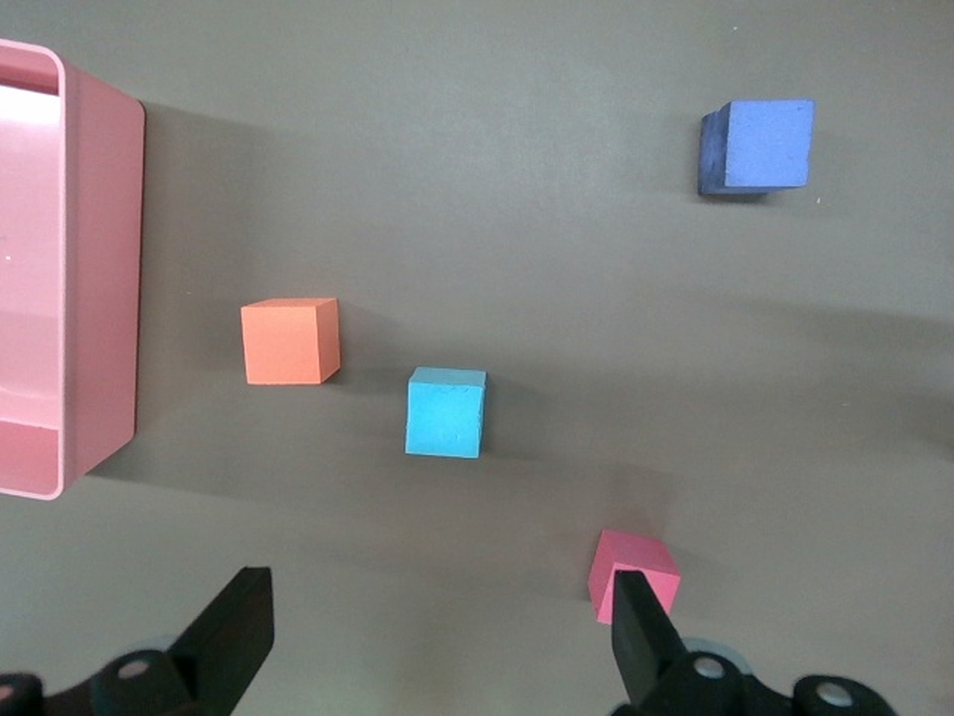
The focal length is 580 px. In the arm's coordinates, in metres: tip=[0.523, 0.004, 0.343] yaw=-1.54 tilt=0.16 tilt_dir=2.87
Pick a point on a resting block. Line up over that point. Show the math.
Resting block: pixel (756, 140)
Where the gripper would land: (488, 339)
Offset right in the image ≈ 0.196 m
Offset up in the image ≈ 0.152 m
Image right, in the arm's axes = (cos(yaw), sin(yaw)) = (cos(-1.54), sin(-1.54)) = (0.031, -1.000)
Image up, in the arm's axes = (-sin(yaw), cos(yaw)) = (1.000, 0.031)
Move = offset right × image right + offset up × image up = 0.196 × (0.031, -1.000) + 0.152 × (1.000, 0.031) = (0.158, -0.191) m
Target = tip + move = (0.523, 0.004) + (0.158, -0.191) = (0.681, -0.187) m
Distance to move = √(0.158² + (-0.191)²) = 0.248 m
Lined up before the move (within 0.02 m)? 0.248 ≥ 0.02, so no
